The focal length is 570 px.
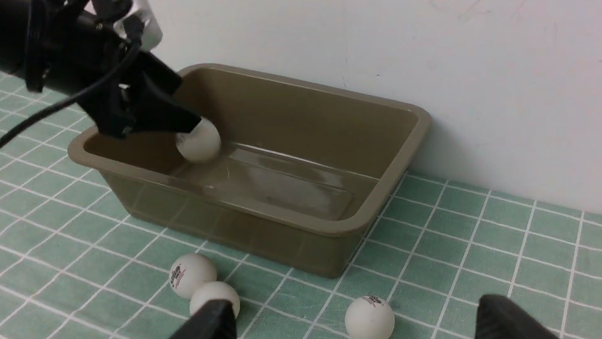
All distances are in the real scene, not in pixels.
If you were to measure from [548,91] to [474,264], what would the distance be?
182 millimetres

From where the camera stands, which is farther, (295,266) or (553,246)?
(553,246)

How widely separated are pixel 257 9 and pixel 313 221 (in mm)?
304

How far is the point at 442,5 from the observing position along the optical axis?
543mm

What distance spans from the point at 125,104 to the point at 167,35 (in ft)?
1.11

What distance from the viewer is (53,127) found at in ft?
2.30

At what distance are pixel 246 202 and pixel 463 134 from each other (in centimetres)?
26.5

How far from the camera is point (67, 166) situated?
2.081 ft

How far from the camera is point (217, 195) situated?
0.49 meters

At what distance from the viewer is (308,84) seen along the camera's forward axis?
64.2 centimetres

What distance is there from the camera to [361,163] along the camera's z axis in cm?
64.4

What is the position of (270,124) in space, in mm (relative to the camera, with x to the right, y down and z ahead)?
(-37, -53, 682)

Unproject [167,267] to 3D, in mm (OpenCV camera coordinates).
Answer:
(-119, 88, 515)

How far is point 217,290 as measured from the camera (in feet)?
1.51

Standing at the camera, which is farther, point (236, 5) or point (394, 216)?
point (236, 5)

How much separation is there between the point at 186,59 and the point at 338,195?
278 millimetres

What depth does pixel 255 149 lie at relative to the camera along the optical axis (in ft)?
2.25

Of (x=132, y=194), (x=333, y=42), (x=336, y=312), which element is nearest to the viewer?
(x=336, y=312)

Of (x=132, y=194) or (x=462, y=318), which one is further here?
(x=132, y=194)

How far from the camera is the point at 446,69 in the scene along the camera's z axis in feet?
1.89

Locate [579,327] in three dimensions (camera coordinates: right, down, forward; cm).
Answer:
(24.5, 13.9, 48.3)

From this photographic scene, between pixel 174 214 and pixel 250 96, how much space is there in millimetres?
192

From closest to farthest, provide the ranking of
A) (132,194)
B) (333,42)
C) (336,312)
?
(336,312), (132,194), (333,42)
